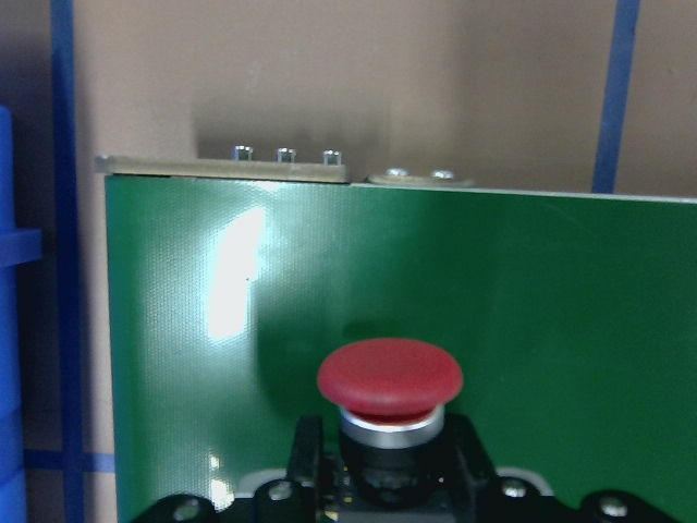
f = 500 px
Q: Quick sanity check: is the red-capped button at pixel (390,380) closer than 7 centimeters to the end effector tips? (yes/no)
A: Yes.
